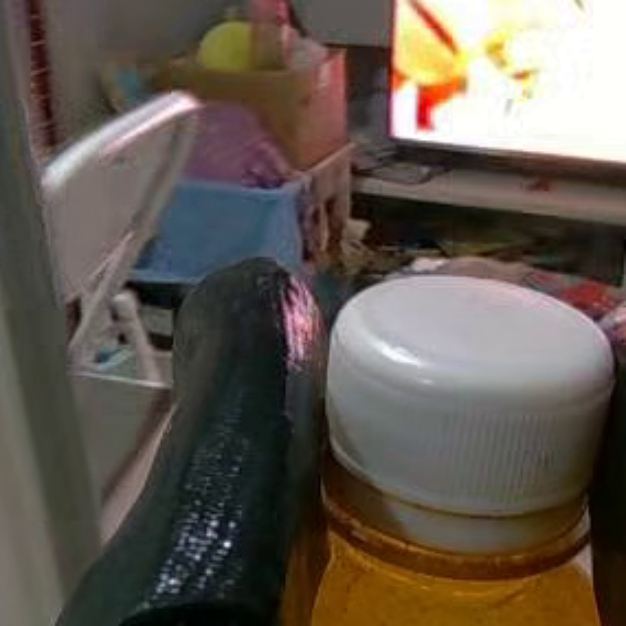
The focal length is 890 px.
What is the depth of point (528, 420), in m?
0.077
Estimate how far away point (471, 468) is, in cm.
7.8
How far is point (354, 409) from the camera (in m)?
0.080
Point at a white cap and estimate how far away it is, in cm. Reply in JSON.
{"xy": [466, 383], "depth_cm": 7.7}
